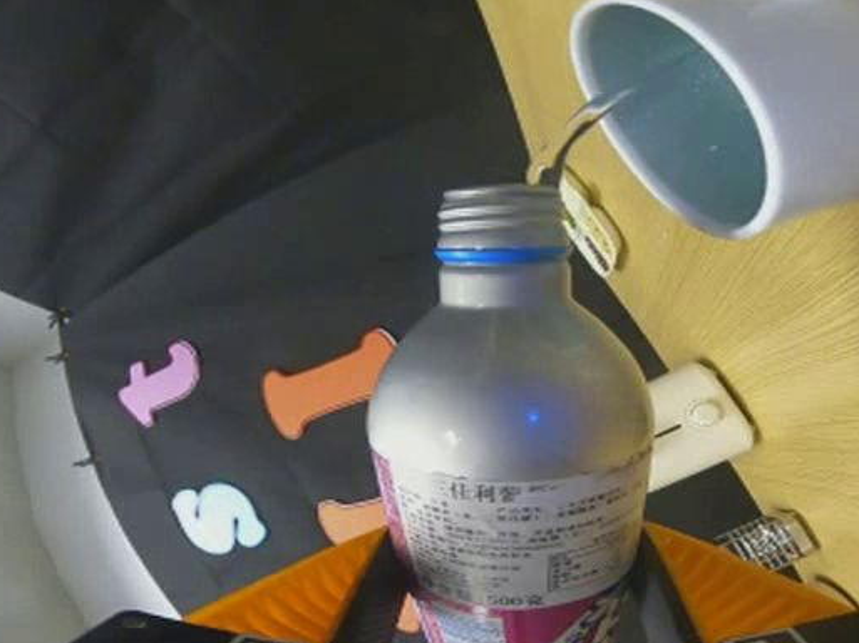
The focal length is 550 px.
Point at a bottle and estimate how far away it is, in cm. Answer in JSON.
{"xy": [511, 431], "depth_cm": 9.5}
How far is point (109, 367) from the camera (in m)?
0.874
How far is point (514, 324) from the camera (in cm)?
10.2
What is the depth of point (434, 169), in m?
0.805
